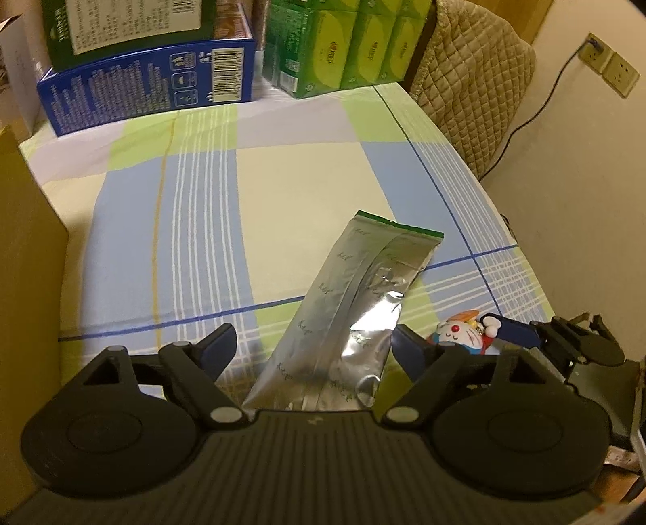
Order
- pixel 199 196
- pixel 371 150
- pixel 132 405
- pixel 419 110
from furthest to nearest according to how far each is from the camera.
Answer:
pixel 419 110 > pixel 371 150 > pixel 199 196 > pixel 132 405

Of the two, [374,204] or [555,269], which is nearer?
[374,204]

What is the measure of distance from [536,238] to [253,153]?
31.96 inches

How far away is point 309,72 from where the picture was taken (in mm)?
339

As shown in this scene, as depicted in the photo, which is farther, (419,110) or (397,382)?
(419,110)

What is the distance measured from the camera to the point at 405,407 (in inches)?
2.43

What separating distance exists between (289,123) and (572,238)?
0.76 m

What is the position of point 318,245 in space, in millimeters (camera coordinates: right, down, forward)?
(2, -9, 255)

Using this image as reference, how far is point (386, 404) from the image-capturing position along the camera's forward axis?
0.630 feet

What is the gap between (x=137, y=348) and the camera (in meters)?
0.18

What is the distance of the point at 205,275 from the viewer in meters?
0.22

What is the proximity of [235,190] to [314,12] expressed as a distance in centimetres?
23.2

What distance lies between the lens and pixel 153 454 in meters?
0.04

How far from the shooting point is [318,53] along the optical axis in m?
0.32

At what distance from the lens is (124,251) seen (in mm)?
217

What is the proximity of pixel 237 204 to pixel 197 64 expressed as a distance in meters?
0.18

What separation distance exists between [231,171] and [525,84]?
0.80 meters

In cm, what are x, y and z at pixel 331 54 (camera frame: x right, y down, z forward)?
(2.1, -26.6, 33.4)

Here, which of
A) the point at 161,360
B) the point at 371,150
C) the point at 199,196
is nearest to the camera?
the point at 161,360

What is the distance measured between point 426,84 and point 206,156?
47.8cm

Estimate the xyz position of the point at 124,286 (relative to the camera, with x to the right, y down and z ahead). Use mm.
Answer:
(-150, 24, 203)

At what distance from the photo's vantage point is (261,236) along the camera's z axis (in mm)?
249

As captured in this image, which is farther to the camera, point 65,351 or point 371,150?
point 371,150
